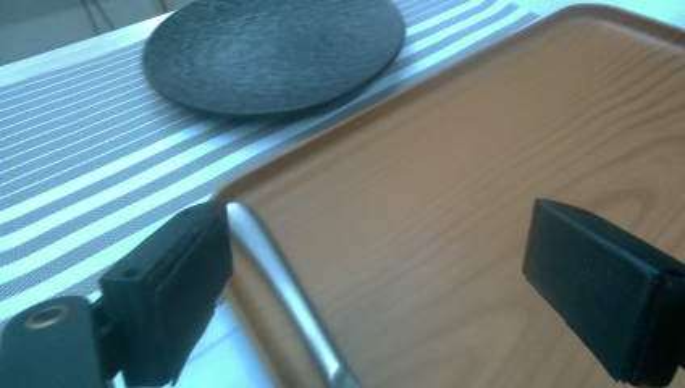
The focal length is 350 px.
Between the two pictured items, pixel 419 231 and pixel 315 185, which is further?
pixel 315 185

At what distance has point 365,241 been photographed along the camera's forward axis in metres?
0.183

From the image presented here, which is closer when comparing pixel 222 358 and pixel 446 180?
pixel 222 358

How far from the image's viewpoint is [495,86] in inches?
10.12

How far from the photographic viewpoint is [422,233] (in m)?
0.185

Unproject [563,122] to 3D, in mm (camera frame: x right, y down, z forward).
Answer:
(147, -48, 233)

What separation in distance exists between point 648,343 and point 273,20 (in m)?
0.326

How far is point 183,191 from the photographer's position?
0.212 meters

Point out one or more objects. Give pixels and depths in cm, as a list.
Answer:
- silver utensil handle (275,283): 16.9 cm

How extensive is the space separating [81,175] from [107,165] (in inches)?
0.63

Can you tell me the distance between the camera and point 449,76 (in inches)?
10.13

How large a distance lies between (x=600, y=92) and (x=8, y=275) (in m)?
0.383

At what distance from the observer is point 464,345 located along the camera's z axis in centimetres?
15.1

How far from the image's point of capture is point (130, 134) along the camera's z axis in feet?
0.809

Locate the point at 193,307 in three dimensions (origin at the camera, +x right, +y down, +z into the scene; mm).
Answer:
(-31, 23, 72)

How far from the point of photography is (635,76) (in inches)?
10.27

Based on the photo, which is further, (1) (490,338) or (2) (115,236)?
(2) (115,236)

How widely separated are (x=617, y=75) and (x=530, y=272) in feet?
0.843
